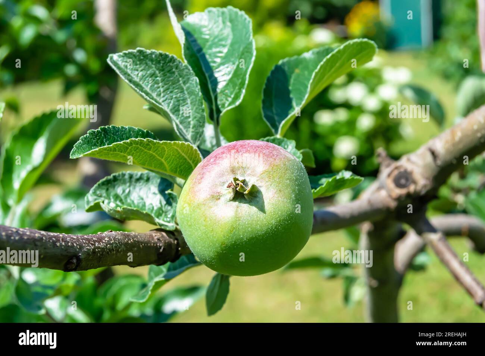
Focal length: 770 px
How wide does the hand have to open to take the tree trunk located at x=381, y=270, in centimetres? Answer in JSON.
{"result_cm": 2.3}
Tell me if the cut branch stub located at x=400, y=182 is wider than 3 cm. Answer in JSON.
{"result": false}
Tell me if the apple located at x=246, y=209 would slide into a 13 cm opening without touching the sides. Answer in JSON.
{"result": true}
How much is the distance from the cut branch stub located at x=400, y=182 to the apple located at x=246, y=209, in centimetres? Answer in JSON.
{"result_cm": 14.9}
